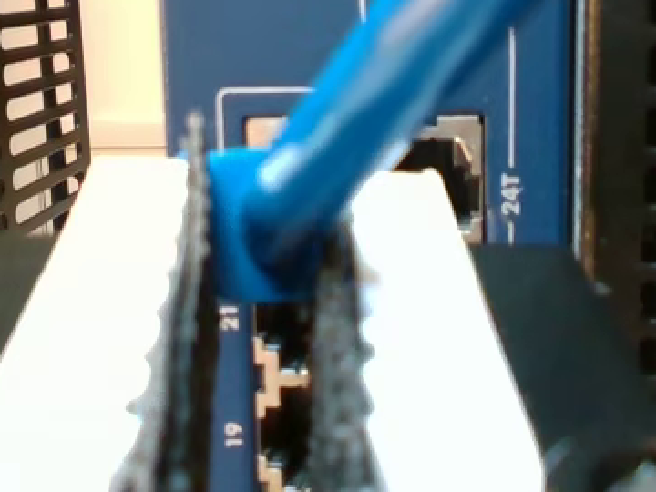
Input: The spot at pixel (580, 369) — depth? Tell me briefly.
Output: The range from the camera to the spot at pixel (580, 369) is 7.8 cm.
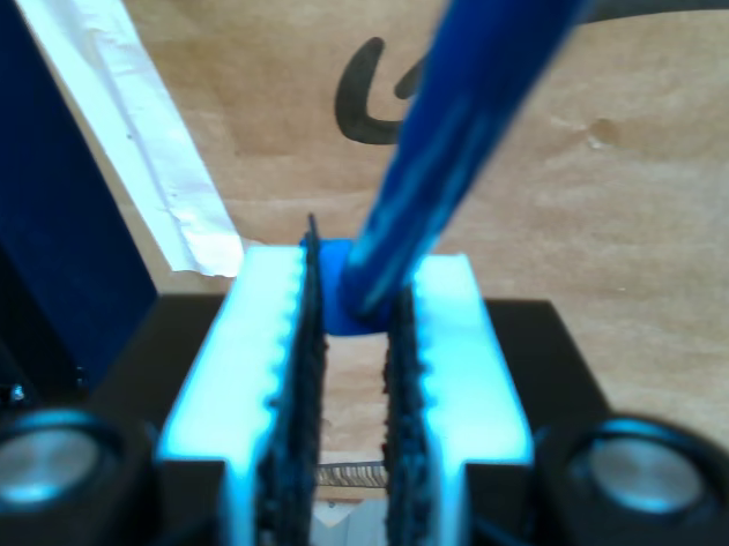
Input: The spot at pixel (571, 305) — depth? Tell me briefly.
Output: The range from the camera to the spot at pixel (571, 305) is 37.3 cm.
